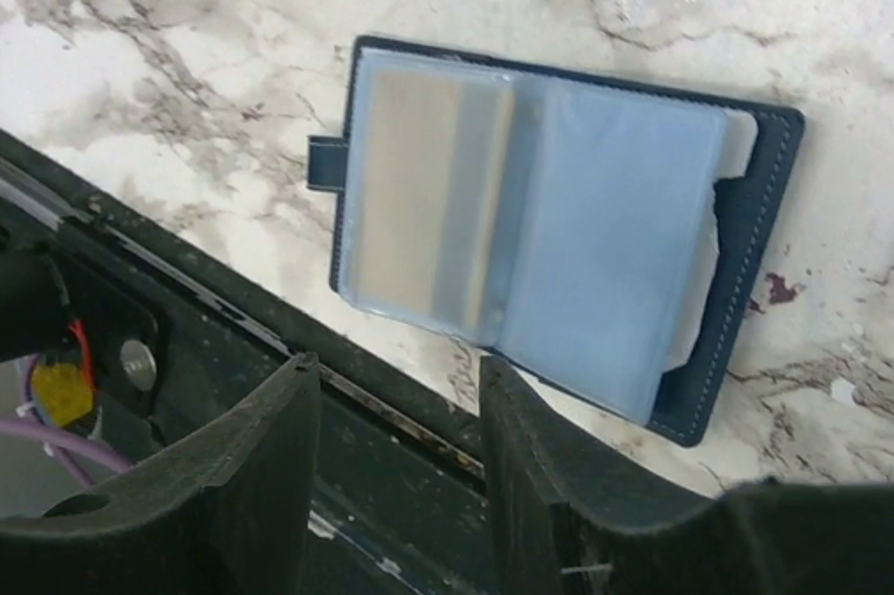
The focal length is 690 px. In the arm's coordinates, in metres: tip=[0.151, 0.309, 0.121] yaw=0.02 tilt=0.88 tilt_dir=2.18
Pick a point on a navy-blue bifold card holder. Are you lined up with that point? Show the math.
Navy-blue bifold card holder: at (565, 220)
Spot straight below the gripper: (561, 301)
Error right in the image: about 0.000 m
Error up in the image: about 0.025 m
Image right, in the arm's axes = (cos(yaw), sin(yaw)) = (cos(0.02), sin(0.02)) = (1.000, 0.020)
Image up, in the arm's axes = (-sin(yaw), cos(yaw)) = (-0.020, 1.000)
Move = error right * image right + error up * image up = 0.000 * (1.000, 0.020) + 0.025 * (-0.020, 1.000) = (-0.001, 0.025) m
Target = tip + move = (0.151, 0.309) + (-0.001, 0.025) = (0.150, 0.334) m
Distance to move = sqrt((-0.001)^2 + 0.025^2) = 0.025 m
Lined up (within 0.02 m)? 0.025 >= 0.02, so no
